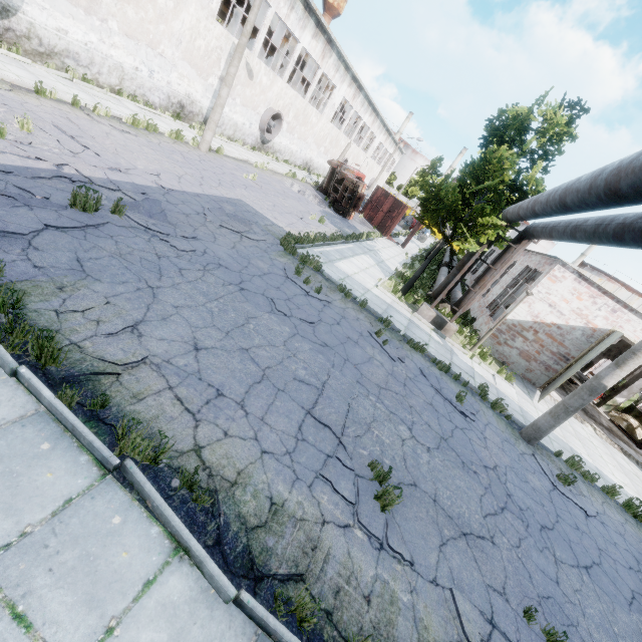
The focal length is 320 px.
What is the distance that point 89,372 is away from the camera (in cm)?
379

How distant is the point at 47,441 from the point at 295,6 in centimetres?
2787

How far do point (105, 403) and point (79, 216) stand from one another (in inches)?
178

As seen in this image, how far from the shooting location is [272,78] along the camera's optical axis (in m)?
23.2

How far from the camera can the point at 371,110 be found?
3950cm

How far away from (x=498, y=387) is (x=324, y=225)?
12059 millimetres

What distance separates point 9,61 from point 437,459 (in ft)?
59.8

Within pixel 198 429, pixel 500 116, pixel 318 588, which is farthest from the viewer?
pixel 500 116

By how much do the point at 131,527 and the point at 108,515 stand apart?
234 mm

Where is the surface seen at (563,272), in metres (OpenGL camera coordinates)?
(10.41, 2.09, -13.80)

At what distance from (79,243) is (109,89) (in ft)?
48.9

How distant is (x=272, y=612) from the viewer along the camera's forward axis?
3.02m

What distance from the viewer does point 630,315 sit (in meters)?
13.3

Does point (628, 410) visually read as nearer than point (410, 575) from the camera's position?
No

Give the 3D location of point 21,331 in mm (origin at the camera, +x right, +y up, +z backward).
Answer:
(-3463, -122, -3713)

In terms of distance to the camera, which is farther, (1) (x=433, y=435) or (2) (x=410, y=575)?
(1) (x=433, y=435)

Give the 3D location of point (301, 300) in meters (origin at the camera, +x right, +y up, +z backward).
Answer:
(-0.53, 0.56, -8.76)

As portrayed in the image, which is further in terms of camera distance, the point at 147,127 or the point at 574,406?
the point at 147,127

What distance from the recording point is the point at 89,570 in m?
2.59

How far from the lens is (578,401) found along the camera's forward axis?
8.74m

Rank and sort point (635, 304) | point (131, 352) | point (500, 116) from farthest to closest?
1. point (635, 304)
2. point (500, 116)
3. point (131, 352)

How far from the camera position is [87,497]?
9.66ft

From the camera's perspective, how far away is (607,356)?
2720 cm
